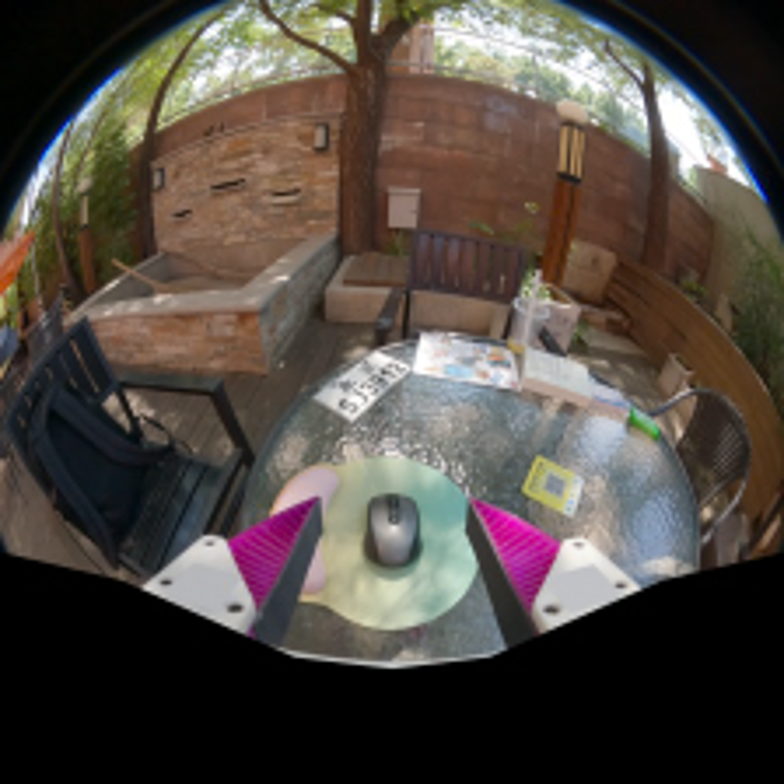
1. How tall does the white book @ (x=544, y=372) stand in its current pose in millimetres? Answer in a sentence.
Its top is 32 mm up.
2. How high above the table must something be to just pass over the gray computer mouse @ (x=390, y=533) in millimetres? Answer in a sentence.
It reaches 41 mm.
